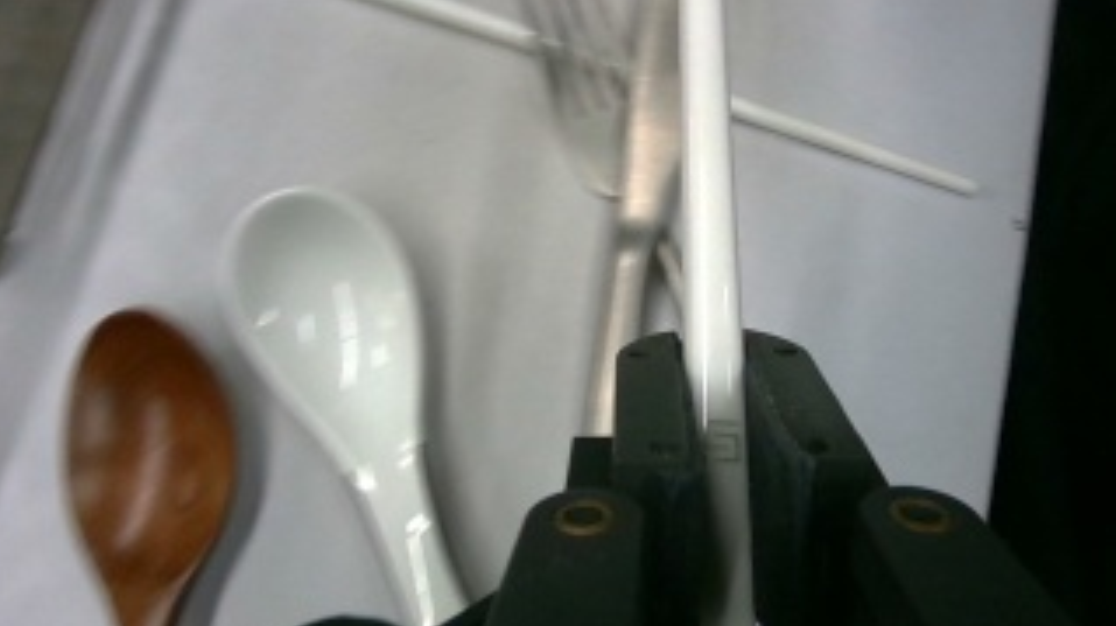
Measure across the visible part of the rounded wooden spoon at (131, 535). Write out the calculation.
Physical size ≈ 3.2 cm
Endpoints: (78, 535), (222, 535)
Size in pixels = 222 − 78 = 144 px
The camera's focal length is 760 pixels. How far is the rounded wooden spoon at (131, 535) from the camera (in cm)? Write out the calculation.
Depth = focal length × physical size ÷ size in pixels = 760 × 3.2 ÷ 144 = 16.9 cm
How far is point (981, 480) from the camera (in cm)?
17.7
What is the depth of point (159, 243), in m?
0.200
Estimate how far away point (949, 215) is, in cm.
19.1
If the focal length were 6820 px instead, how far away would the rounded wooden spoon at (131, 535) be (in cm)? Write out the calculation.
Depth = focal length × physical size ÷ size in pixels = 6820 × 3.2 ÷ 144 = 151.6 cm
